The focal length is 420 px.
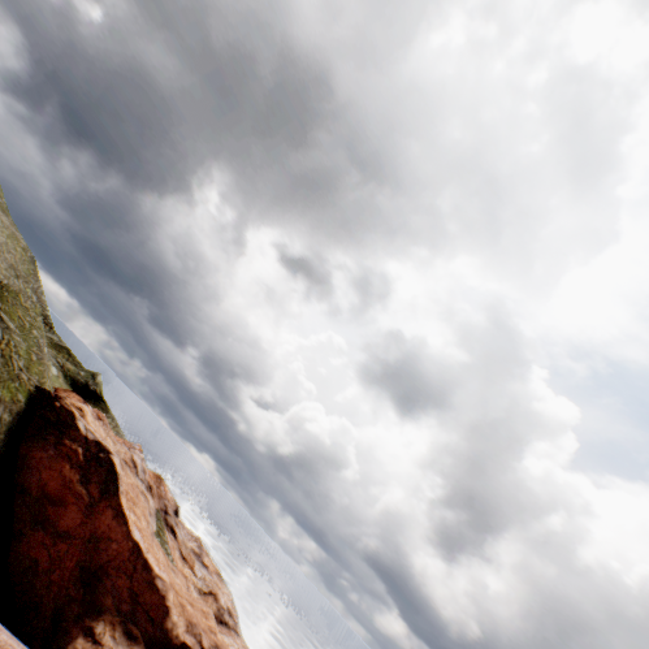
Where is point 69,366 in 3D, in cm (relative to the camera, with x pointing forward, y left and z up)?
(5433, 3409, -562)

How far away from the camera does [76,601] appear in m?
29.3

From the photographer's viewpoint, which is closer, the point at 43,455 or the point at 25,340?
the point at 43,455

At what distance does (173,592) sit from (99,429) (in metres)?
17.1

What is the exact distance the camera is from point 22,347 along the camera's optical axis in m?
36.3

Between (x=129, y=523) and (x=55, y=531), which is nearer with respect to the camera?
(x=55, y=531)

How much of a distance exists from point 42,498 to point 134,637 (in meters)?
13.1

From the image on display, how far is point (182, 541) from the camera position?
5115cm

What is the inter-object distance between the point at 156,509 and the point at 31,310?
26460 mm

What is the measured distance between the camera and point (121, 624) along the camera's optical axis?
103 feet

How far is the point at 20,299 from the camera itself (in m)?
39.8

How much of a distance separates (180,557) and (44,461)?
23.3m

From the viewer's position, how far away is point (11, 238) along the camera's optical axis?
66.4 m

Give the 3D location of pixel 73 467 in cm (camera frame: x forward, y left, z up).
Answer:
(3419, 2118, -1206)

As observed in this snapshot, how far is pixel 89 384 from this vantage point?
56.8 meters

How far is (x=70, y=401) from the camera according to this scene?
39035mm

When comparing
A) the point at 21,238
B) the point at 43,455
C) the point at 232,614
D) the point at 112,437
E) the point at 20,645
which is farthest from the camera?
the point at 21,238

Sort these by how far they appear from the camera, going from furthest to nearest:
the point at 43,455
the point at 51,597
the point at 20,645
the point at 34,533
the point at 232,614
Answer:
1. the point at 232,614
2. the point at 43,455
3. the point at 34,533
4. the point at 51,597
5. the point at 20,645

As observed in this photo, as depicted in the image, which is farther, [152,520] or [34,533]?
[152,520]

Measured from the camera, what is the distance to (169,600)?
34.8m

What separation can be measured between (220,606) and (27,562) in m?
28.0

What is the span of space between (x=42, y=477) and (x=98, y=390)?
26.8m

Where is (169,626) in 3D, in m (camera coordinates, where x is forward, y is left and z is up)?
(34.09, 13.05, -25.25)
